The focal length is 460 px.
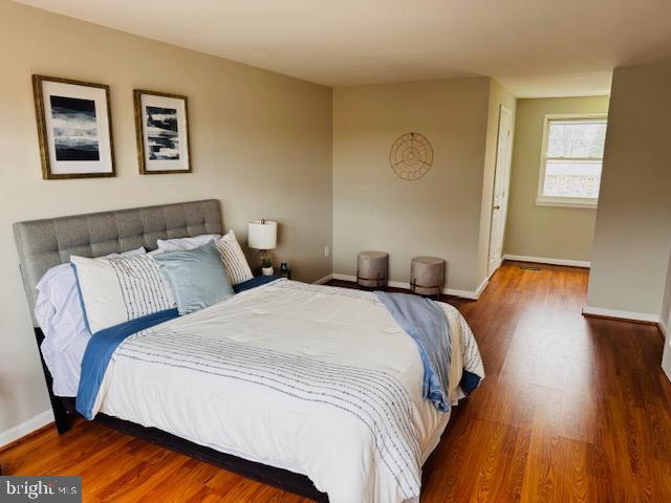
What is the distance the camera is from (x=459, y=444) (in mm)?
2533

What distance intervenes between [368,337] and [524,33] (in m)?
2.19

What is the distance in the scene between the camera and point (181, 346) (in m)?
2.27

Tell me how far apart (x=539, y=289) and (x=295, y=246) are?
9.76 feet

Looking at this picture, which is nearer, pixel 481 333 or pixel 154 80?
pixel 154 80

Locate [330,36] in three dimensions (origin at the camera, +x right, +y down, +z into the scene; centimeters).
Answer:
(-3, -144, 306)

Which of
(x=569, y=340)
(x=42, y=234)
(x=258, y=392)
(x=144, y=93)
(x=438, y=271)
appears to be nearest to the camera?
(x=258, y=392)

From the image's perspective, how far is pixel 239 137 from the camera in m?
4.02

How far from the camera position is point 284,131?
4.62 metres

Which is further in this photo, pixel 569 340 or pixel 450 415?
pixel 569 340

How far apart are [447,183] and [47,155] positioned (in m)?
3.74

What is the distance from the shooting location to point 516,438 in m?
2.59

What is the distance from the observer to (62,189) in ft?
8.83

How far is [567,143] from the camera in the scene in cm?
637

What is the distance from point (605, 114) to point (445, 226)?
2.94m

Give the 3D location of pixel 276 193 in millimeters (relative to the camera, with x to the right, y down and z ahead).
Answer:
(-595, -584, 4582)

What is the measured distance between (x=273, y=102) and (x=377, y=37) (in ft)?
5.18

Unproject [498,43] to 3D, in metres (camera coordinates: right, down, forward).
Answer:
(1.14, -1.46, 3.21)

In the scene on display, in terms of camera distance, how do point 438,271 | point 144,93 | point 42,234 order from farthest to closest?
point 438,271 → point 144,93 → point 42,234

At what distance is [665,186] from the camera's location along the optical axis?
4.12 metres

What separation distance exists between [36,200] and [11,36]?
2.82ft

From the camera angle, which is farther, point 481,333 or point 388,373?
point 481,333

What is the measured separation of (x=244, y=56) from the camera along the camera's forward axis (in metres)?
3.68
